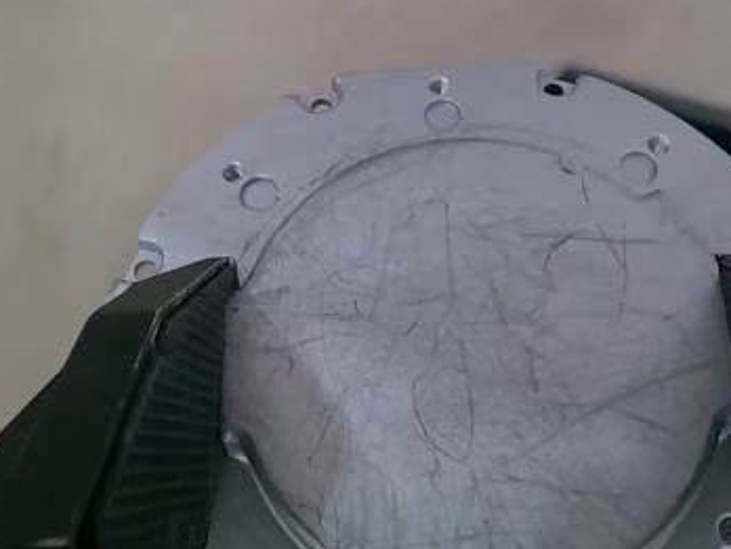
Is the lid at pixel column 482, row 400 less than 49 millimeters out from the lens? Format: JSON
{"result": false}

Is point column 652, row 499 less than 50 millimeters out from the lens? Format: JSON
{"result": false}

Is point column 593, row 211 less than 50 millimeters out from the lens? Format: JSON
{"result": false}

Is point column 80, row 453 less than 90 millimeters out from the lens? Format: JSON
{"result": true}

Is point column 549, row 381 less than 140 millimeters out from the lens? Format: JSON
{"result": true}

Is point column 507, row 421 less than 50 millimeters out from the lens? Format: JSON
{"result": false}

